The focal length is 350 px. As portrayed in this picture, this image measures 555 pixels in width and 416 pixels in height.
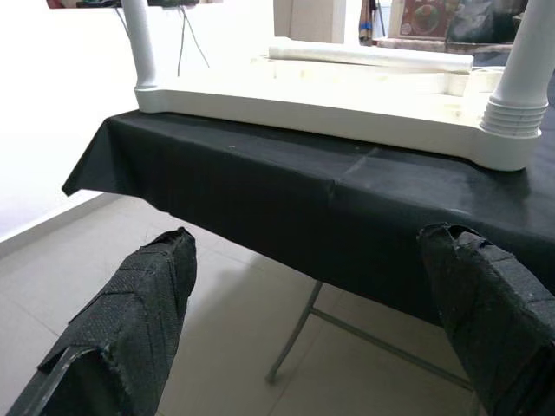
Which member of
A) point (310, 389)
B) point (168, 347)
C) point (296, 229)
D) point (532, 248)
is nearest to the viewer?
point (168, 347)

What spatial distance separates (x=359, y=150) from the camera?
1.141 feet

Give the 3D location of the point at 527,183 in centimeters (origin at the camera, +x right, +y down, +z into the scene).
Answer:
(19.6, -1.5, 27.4)

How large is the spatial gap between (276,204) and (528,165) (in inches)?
8.78

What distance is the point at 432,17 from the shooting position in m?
1.137

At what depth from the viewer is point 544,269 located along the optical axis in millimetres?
212

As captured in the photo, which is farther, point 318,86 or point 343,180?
point 318,86

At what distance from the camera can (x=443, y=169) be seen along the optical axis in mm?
298

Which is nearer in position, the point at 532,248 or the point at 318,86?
the point at 532,248

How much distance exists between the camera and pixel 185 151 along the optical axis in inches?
15.27

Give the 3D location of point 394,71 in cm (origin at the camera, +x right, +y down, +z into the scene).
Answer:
(19.2, -22.0, 58.3)

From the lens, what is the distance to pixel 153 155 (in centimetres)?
42.1

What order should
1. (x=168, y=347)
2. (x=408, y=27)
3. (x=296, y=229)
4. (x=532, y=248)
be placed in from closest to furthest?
(x=168, y=347) → (x=532, y=248) → (x=296, y=229) → (x=408, y=27)

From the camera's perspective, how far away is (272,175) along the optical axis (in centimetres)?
32.1

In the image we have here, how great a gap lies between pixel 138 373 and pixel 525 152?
340mm

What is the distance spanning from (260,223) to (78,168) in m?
0.300

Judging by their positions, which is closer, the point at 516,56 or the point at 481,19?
the point at 516,56

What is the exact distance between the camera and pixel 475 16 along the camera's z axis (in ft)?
3.566

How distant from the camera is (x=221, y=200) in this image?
0.363m

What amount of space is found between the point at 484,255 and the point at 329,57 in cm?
60.7

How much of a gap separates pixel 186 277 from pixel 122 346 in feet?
0.115

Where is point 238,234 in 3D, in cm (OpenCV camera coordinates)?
(-4.2, 3.2, 35.9)

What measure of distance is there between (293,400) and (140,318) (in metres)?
0.830
